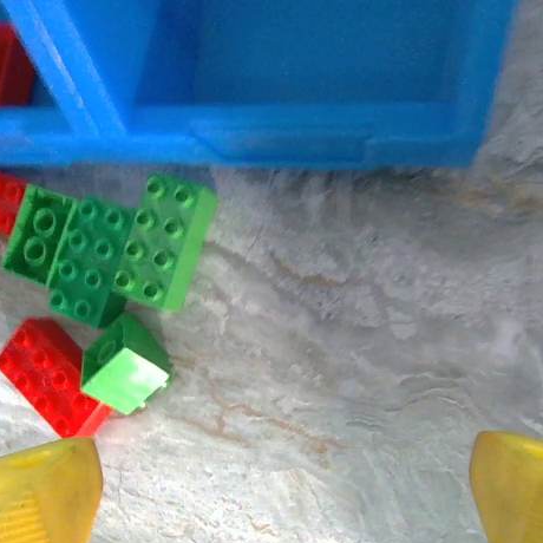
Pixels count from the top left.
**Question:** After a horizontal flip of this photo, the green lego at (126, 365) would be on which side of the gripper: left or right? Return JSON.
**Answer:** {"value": "right"}

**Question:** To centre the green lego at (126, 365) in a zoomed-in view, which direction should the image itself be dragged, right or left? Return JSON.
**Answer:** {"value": "right"}

